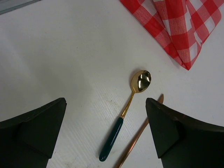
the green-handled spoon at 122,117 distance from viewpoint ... 0.256 metres
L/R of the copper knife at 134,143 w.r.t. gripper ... right
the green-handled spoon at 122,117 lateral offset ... right: 0.025 metres
